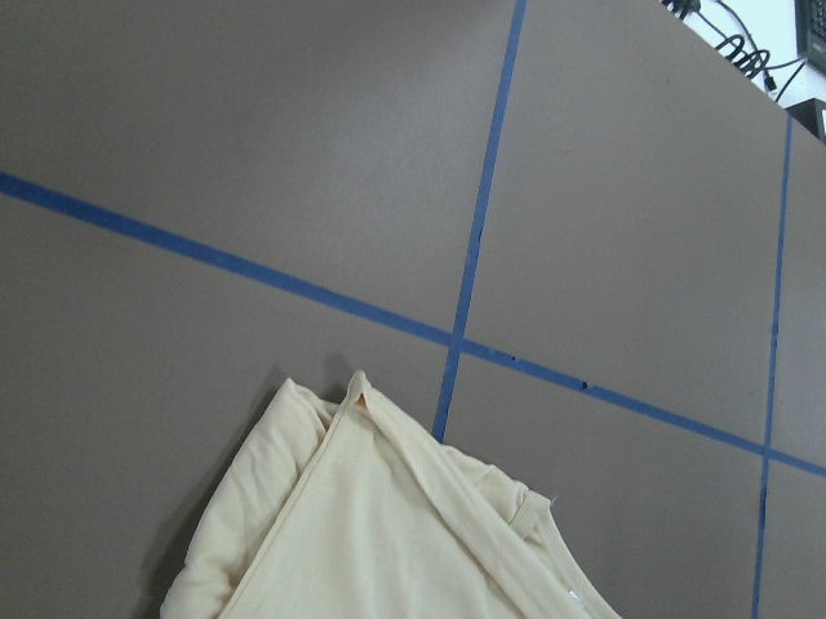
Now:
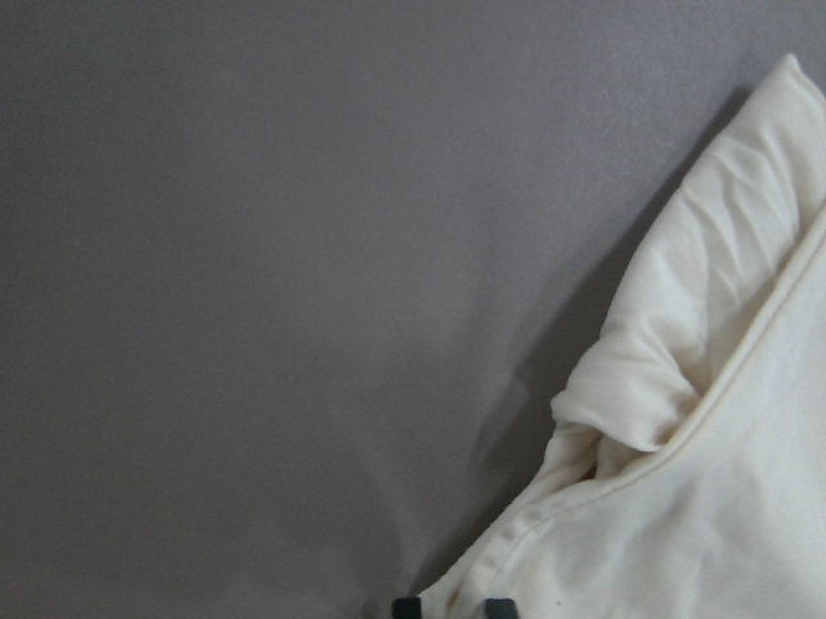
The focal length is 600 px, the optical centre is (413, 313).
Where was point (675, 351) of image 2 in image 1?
[223, 568]
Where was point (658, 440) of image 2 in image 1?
out of view
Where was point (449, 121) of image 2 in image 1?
[85, 460]
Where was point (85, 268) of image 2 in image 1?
out of view
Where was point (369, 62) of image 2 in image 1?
[27, 438]
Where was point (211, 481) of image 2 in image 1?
out of view
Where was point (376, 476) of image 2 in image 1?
out of view
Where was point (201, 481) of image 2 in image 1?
out of view
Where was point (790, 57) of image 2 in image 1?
[289, 380]
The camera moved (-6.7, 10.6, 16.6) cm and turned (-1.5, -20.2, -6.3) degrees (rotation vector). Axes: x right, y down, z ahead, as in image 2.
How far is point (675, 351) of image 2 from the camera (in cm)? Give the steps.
Same point in image 1: (223, 568)
Lens distortion: small
With the camera's turn undone = (223, 568) rotated by (1.5, 20.2, 6.3) degrees = (417, 527)
Disparity in x = 417 − 675 = -258 px
Pixels from centre = 417 − 413 = 4 px
Depth = (focal length × move right − pixels from centre × move ahead) / disparity = (600 × (-6.7) − 4 × 16.6) / (-258) = (-4020 − 66.4) / (-258) = -4086.4 / (-258) = 15.8 cm
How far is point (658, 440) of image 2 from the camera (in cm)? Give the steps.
Same point in image 1: out of view, so can't triangulate
Depth by eye ≈ 14.4 cm
